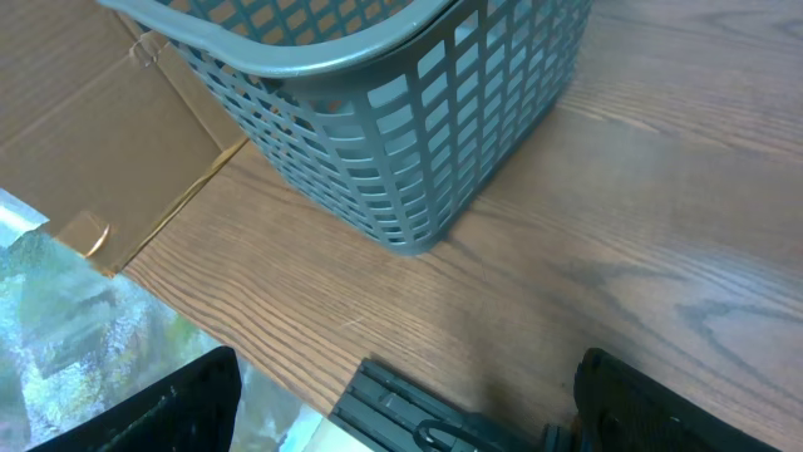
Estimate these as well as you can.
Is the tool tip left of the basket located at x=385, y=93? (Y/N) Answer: N
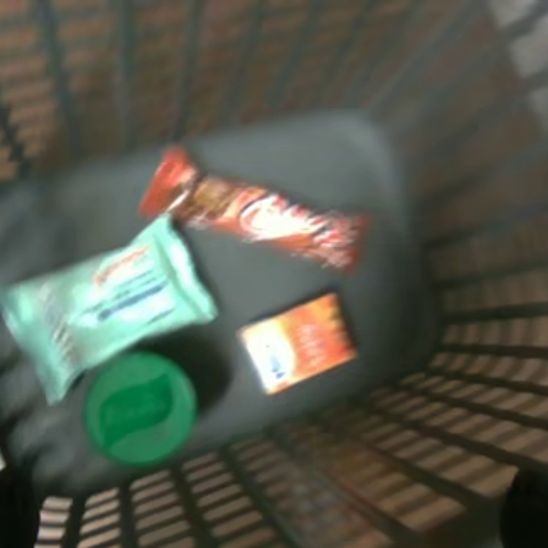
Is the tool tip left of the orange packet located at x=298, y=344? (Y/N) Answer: Y
